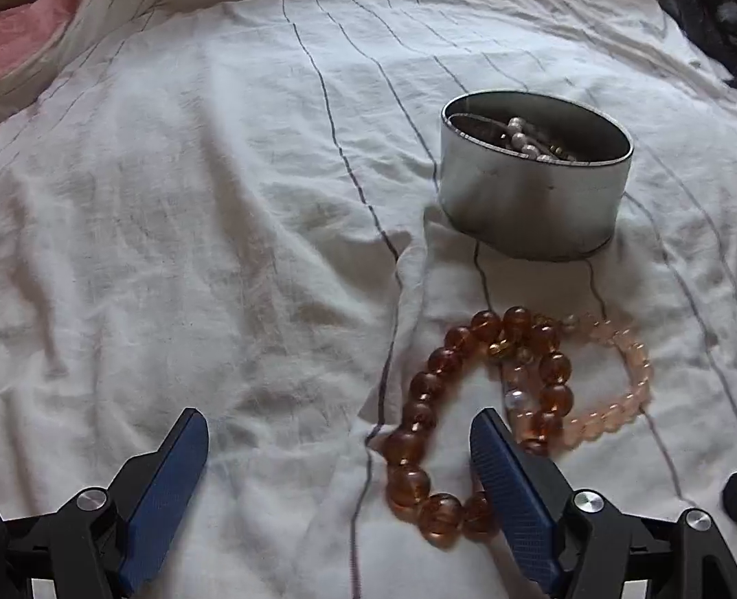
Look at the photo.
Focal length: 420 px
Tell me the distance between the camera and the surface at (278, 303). roughly 0.144 meters
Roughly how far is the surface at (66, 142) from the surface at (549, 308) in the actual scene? roughly 0.308 meters
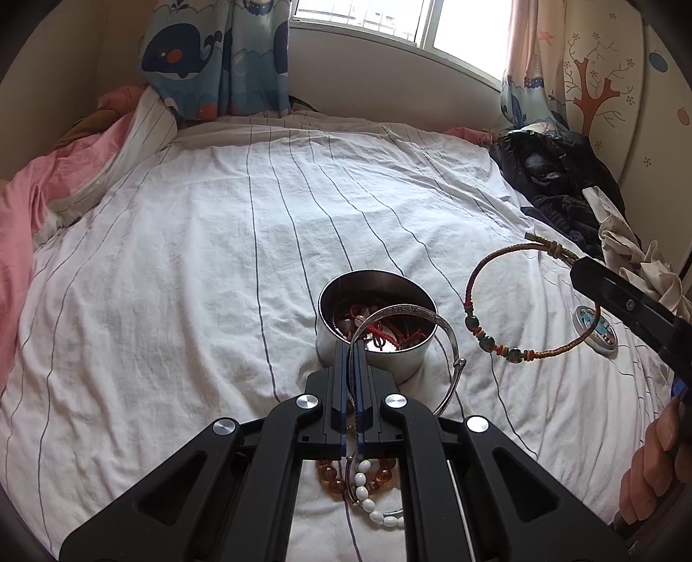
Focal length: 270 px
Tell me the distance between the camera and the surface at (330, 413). roughly 0.076 meters
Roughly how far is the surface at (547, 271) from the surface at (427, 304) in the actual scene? roughly 0.340 meters
